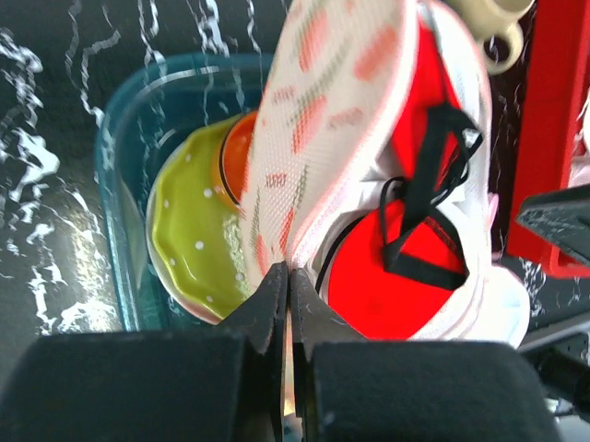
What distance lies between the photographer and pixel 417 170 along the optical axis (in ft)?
0.932

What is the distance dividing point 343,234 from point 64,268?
24.6 cm

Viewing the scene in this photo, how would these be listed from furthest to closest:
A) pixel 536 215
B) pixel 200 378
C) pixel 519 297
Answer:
1. pixel 519 297
2. pixel 536 215
3. pixel 200 378

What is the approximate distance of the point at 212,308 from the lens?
1.077ft

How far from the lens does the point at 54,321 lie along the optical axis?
0.317 metres

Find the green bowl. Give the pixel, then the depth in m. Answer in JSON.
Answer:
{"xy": [189, 239], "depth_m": 0.327}

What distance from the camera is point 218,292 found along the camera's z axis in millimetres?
338

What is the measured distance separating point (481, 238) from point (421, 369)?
0.332 m

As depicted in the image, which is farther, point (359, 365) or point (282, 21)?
point (282, 21)

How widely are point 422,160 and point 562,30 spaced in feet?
1.071

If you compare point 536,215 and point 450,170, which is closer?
point 536,215

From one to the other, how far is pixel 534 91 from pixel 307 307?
0.522 metres

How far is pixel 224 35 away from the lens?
0.340m

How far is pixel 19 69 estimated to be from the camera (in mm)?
287

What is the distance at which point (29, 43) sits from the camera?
287 mm

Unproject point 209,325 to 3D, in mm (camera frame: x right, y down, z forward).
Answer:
(-87, 102, 360)

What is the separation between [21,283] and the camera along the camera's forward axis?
0.304 metres

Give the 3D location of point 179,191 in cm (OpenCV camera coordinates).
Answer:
(-10.4, -2.9, 31.8)
